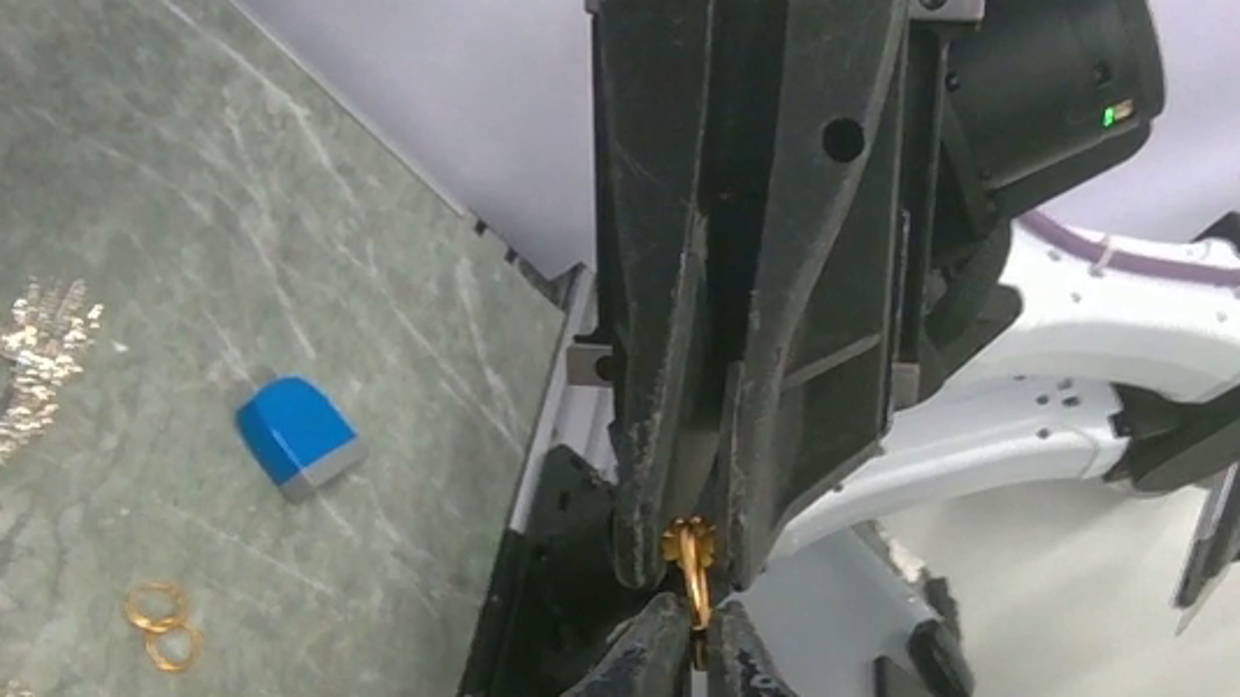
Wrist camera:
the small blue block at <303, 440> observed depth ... 18 inches.
